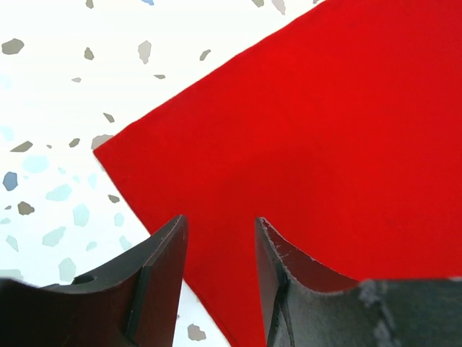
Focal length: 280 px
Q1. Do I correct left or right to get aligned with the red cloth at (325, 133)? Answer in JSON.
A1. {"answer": "right"}

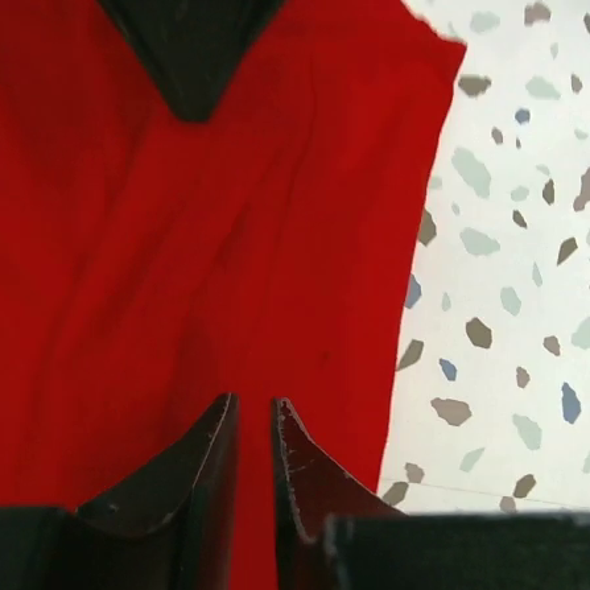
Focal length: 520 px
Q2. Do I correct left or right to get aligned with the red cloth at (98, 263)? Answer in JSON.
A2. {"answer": "left"}

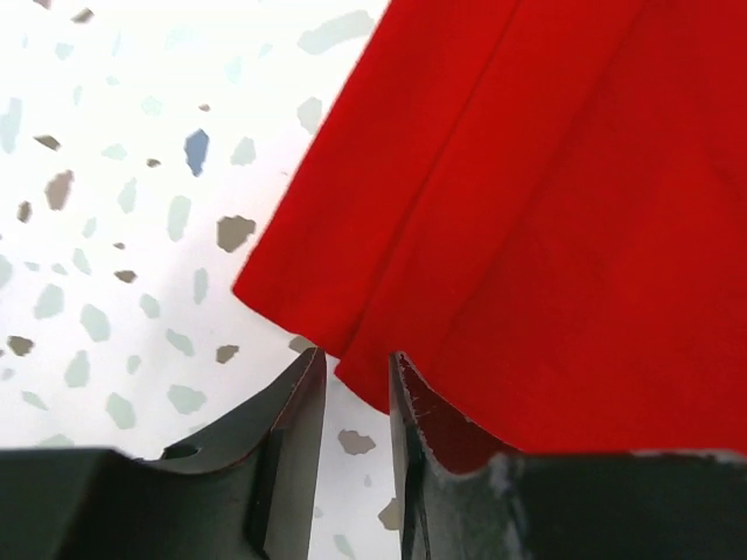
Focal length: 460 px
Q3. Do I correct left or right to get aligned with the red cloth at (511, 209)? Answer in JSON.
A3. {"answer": "right"}

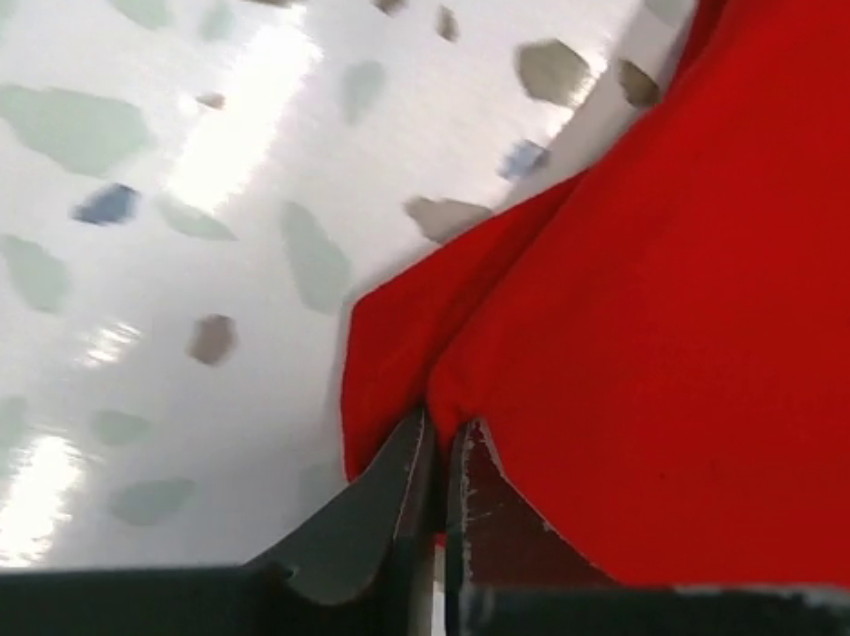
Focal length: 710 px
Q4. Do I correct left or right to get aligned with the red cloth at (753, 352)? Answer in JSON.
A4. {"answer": "right"}

